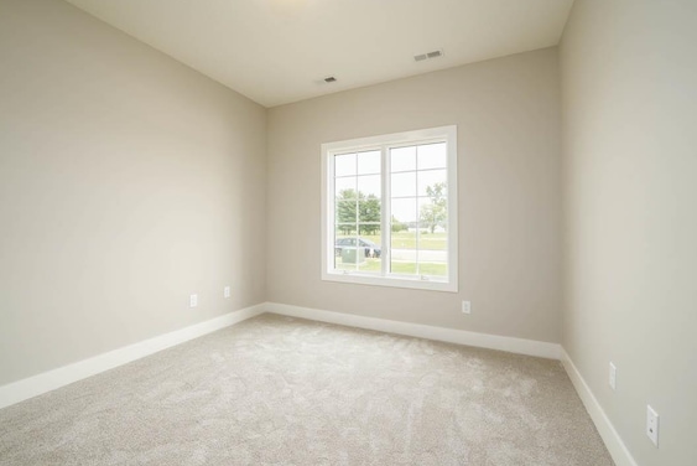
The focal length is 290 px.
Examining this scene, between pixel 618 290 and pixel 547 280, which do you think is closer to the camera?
pixel 618 290

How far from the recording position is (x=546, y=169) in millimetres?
2695

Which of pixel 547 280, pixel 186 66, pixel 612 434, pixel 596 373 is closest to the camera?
pixel 612 434

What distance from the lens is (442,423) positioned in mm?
1756

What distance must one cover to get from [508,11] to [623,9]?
1074 millimetres

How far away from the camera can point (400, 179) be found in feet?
11.4

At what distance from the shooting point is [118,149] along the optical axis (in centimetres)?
262

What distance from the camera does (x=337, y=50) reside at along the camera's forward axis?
9.41 ft

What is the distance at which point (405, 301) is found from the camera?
3.31 m

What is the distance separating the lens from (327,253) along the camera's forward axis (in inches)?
150

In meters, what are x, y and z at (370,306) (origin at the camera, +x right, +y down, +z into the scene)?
(0.27, 0.89, 3.52)

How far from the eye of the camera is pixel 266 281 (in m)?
4.24

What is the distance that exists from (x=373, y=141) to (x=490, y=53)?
1.43 meters

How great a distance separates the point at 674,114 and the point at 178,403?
2.97 meters

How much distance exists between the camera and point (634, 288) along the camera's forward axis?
1.33 metres

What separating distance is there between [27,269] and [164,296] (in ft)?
3.37

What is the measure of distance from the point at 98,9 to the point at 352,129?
2.43 meters

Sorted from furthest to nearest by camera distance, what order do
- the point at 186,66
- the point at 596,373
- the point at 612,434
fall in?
the point at 186,66, the point at 596,373, the point at 612,434

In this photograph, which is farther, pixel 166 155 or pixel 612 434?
pixel 166 155

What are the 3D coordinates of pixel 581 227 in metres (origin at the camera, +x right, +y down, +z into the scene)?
(1.69, -0.04, 2.10)

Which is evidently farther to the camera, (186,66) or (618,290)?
(186,66)

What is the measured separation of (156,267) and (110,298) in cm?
45

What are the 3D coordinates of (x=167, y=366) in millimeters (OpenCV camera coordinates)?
(-1555, 1152, 2549)
